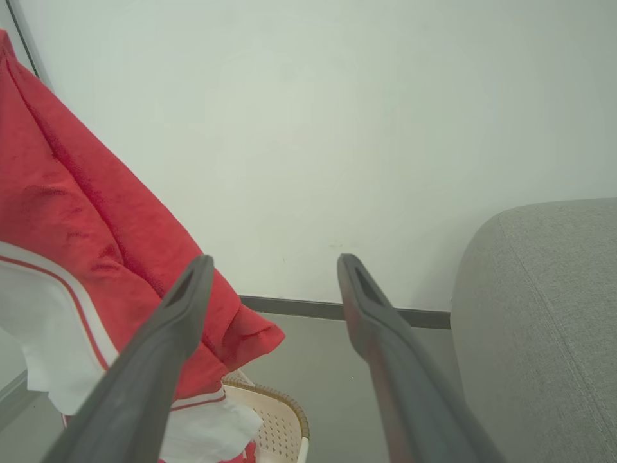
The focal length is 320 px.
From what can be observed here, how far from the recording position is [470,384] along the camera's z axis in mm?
418

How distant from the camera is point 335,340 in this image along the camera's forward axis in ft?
2.38

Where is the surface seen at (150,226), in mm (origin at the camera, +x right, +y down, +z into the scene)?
(-92, -3, 179)

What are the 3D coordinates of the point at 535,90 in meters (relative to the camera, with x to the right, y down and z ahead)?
(0.332, -0.206, 0.481)

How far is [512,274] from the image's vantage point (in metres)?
0.38

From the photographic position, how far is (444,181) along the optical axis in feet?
1.88

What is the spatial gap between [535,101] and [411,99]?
7.00 inches

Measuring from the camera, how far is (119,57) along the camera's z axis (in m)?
0.63

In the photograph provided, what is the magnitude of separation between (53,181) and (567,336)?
0.40 m

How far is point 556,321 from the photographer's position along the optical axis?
0.29 meters

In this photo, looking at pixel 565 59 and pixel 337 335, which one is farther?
pixel 337 335

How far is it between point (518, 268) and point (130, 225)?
1.327ft

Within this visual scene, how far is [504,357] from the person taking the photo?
33.0 cm

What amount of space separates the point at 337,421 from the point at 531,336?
0.39 m

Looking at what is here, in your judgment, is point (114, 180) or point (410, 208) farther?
point (410, 208)

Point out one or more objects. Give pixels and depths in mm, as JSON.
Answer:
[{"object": "hanging clothing", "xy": [50, 213], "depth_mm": 150}, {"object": "seat", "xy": [583, 321], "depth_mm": 275}, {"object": "basket", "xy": [277, 420], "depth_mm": 460}]

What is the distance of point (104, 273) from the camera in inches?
6.35
